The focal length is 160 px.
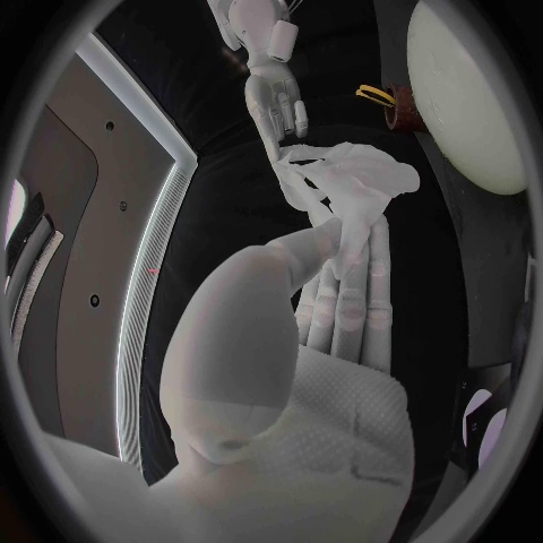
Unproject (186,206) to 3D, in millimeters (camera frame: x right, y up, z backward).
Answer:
(-760, 471, -1170)

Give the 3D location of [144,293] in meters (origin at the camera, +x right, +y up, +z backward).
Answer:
(-1.109, -0.138, -1.045)

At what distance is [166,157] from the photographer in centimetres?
102.5

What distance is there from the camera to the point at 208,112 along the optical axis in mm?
950

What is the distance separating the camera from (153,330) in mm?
1025

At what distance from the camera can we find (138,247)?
38.52 inches

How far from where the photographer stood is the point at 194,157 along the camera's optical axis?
1246mm

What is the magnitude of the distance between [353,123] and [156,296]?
5.773 feet

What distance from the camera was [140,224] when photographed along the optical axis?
38.02 inches

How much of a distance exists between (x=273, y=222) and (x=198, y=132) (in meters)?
1.173

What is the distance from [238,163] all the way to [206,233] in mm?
460

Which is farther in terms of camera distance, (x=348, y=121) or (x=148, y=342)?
(x=148, y=342)

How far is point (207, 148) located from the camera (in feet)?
4.061

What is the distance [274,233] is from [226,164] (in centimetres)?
71.8

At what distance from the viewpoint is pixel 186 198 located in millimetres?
1211

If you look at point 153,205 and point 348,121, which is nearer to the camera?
point 348,121

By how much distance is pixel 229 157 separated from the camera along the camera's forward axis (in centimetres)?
104.8

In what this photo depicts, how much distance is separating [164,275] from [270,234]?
3.215 ft

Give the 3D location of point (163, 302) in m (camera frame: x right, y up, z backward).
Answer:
(-0.861, -0.183, -1.020)

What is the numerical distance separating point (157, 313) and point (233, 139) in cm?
130.9

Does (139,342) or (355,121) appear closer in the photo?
(355,121)
